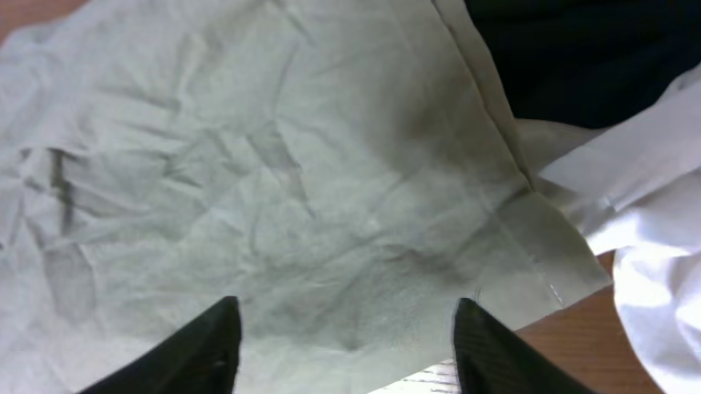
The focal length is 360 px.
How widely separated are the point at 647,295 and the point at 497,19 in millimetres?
142

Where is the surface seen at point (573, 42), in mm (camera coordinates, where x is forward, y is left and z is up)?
(157, -98, 68)

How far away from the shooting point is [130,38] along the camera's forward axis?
9.52 inches

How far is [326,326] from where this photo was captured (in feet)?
0.681

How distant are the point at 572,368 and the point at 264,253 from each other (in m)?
0.175

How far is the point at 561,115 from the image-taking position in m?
0.157

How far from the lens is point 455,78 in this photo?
0.570 ft

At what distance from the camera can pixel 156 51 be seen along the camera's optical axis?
0.237 m

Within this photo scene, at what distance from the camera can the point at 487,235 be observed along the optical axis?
176 millimetres

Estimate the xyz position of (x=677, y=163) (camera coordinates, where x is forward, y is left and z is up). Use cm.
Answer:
(13.8, -12.6, 1.3)

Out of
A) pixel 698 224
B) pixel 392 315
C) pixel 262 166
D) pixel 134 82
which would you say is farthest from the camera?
pixel 134 82

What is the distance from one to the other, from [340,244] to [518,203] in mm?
95

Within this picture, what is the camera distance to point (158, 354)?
6.3 cm

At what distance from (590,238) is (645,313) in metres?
0.038

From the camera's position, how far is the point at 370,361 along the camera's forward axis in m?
0.199

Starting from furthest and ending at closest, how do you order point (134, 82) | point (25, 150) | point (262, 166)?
point (25, 150), point (134, 82), point (262, 166)

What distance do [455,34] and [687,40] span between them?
0.089 metres

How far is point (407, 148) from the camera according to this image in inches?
7.33

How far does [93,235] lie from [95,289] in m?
0.040

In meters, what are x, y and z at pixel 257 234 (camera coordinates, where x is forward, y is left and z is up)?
(0.221, 0.057, -0.023)

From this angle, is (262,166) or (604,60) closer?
(604,60)

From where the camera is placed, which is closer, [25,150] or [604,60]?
[604,60]

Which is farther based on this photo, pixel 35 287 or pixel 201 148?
pixel 35 287
